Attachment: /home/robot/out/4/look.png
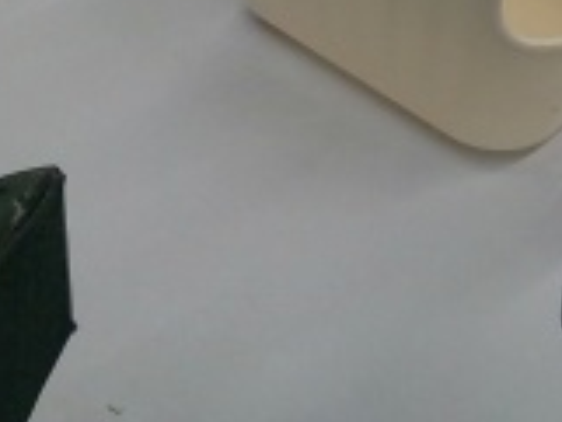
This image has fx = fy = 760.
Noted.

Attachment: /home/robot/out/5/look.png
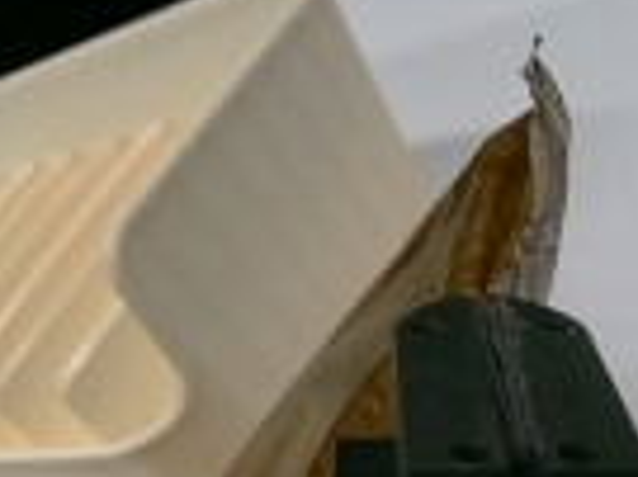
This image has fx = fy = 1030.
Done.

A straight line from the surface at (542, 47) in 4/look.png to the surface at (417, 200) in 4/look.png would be 2.3 inches long.
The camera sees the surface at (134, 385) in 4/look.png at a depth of 7.5 inches.
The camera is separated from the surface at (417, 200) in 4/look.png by 8.9 inches.
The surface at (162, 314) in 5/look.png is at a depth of 8.7 inches.
